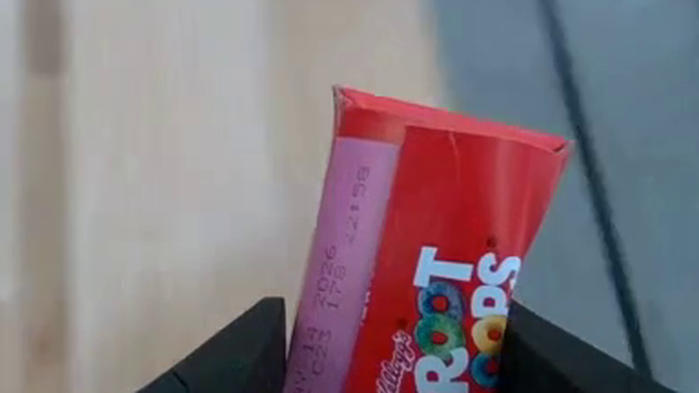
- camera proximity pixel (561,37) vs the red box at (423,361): the red box at (423,361)
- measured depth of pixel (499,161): 4 in
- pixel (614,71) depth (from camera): 84 in
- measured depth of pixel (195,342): 9 in
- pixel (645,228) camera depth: 77 in
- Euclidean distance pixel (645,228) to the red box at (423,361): 82 in
